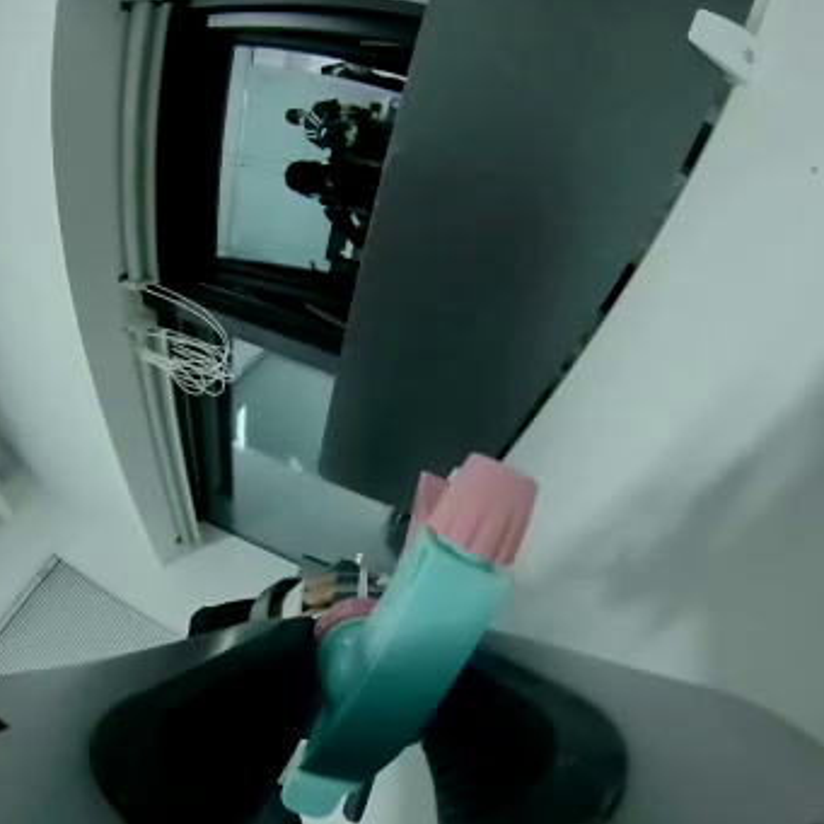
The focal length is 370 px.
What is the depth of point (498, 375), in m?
0.383
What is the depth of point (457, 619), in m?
0.062
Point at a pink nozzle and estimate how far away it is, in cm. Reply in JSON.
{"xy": [479, 508], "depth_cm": 6.4}
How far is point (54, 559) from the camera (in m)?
1.556
